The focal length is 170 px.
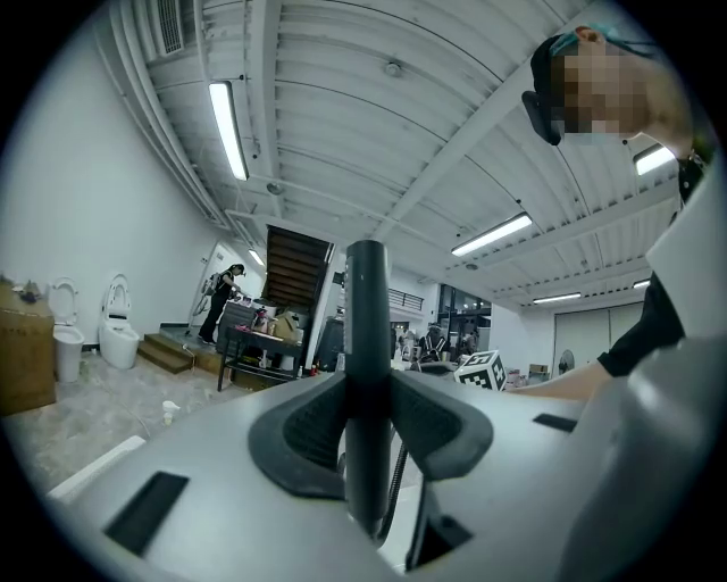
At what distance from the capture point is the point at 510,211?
1595mm

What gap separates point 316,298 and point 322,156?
295.1 cm

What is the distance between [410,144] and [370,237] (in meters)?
1.769

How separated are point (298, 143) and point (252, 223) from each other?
2262 mm

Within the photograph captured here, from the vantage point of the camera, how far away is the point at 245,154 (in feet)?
4.928

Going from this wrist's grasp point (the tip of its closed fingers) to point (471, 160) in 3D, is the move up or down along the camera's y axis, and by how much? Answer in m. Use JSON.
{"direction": "up", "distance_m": 1.274}

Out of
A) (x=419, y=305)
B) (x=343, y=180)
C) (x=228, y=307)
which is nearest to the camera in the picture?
(x=343, y=180)

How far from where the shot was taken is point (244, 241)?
351.8 cm

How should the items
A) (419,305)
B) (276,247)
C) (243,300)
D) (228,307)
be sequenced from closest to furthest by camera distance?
1. (228,307)
2. (243,300)
3. (276,247)
4. (419,305)

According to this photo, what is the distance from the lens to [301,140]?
137.1 centimetres

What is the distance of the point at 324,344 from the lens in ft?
9.060

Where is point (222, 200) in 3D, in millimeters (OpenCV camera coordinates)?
(-2649, -1675, 2436)

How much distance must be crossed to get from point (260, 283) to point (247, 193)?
3.448 meters

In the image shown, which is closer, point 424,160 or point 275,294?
point 424,160

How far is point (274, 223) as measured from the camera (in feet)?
8.686

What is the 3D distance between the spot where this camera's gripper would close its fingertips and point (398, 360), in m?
3.056

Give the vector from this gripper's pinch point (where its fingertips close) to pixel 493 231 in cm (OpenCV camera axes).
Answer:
(148.5, -72.8, 152.0)

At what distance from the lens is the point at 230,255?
12.527 feet

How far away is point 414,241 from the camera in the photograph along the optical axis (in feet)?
9.345

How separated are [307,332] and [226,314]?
5.082 ft

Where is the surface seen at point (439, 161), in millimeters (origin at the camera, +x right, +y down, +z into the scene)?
(692, -1176, 1277)

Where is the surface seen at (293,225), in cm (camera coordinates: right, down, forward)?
(-117.6, -108.2, 265.6)

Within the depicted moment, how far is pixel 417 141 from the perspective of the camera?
47.98 inches

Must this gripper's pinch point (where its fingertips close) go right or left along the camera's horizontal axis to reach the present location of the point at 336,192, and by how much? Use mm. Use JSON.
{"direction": "left", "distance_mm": 368}

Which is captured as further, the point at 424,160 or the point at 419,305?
the point at 419,305

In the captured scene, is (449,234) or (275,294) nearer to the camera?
(449,234)

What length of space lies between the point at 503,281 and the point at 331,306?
13.307 feet
